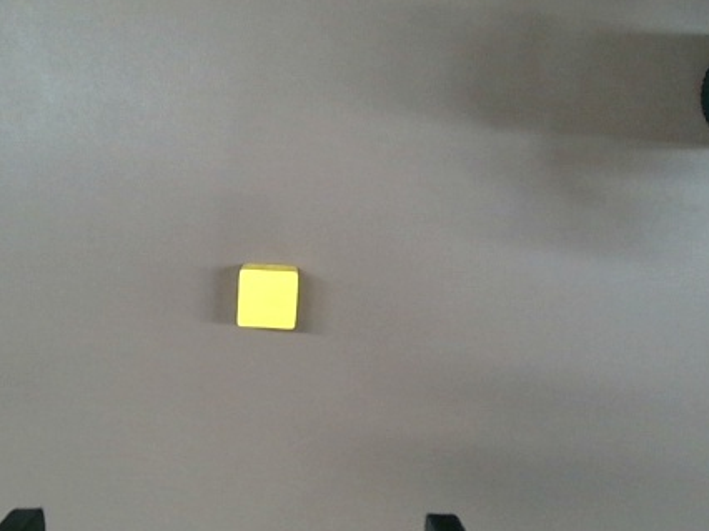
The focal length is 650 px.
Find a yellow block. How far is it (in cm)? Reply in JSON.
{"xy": [267, 285], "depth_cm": 54.6}
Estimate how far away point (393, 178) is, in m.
0.581
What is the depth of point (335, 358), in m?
0.606
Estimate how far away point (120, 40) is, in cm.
56.3
